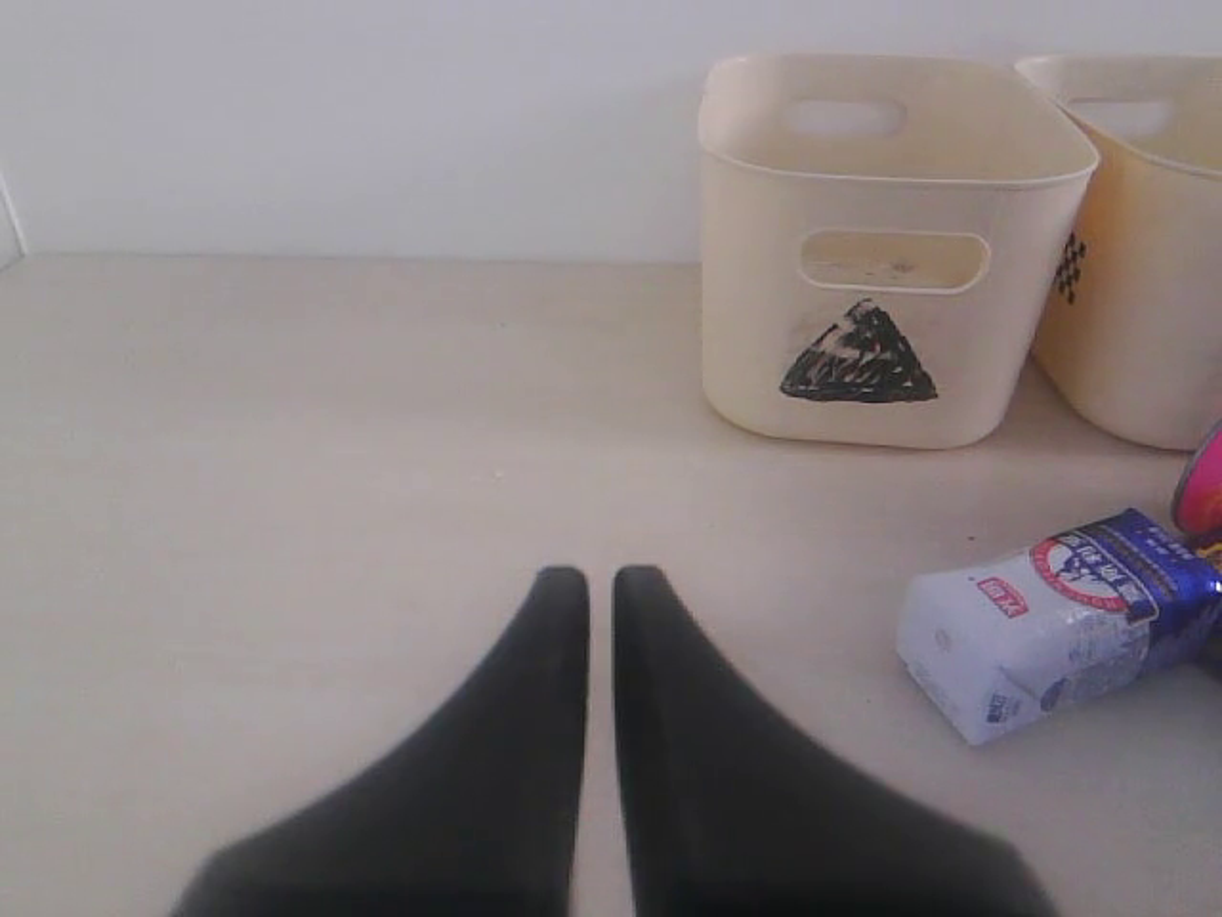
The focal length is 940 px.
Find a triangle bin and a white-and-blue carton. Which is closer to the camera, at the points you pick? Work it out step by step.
Triangle bin: pixel (879, 249), depth: about 51.9 cm
White-and-blue carton: pixel (1049, 621), depth: about 31.9 cm
Comparison: 31.9 < 51.9
Answer: white-and-blue carton
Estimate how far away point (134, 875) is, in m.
0.292
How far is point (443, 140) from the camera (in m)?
0.648
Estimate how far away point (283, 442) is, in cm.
49.5
